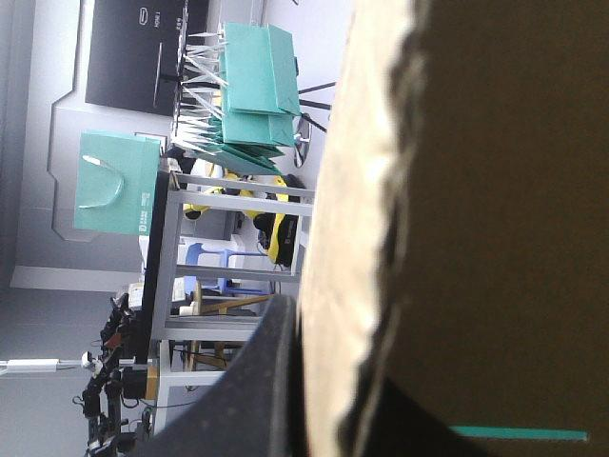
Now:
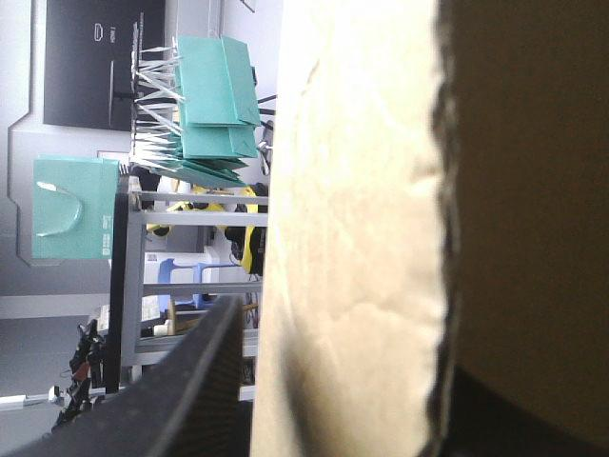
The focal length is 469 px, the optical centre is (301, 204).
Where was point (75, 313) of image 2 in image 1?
[103, 289]
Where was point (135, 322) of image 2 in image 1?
[167, 299]
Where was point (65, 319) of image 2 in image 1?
[92, 294]
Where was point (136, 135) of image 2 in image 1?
[179, 117]
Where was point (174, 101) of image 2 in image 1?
[217, 86]
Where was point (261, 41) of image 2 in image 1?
[302, 33]
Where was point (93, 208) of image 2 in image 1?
[134, 184]
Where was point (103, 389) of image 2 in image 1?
[131, 360]
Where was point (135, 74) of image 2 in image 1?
[182, 57]
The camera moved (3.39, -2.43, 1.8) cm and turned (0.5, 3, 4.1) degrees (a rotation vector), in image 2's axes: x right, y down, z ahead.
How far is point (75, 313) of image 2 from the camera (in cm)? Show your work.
Same point in image 1: (103, 289)
Lens distortion: small
Without the rotation = (103, 289) rotated by (-0.5, -3, -4.1) degrees = (80, 310)
Parallax in x = 80 - 75 = 5 px, too small to triangulate
Depth by eye ≈ 464.3 cm
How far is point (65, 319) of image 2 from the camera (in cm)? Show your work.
Same point in image 1: (92, 294)
Lens distortion: small
Without the rotation = (92, 294) rotated by (-0.5, -3, -4.1) degrees = (69, 317)
Parallax in x = 69 - 65 = 4 px, too small to triangulate
Depth by eye ≈ 456.4 cm
